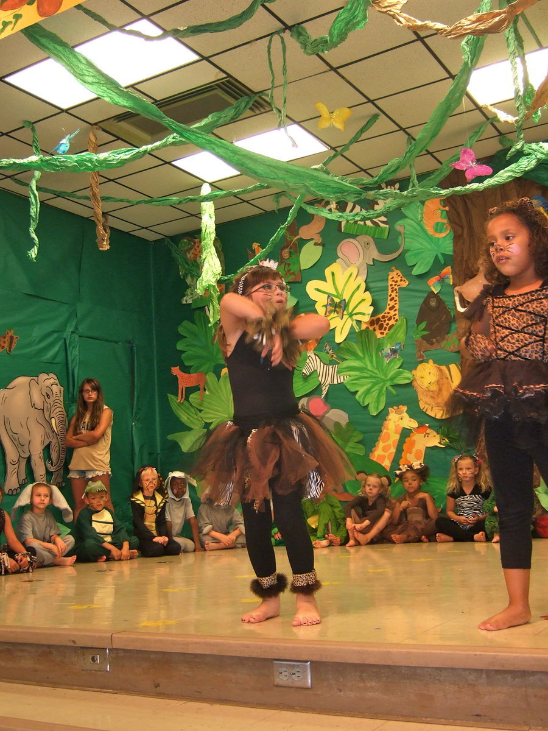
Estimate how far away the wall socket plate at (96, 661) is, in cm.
211.7
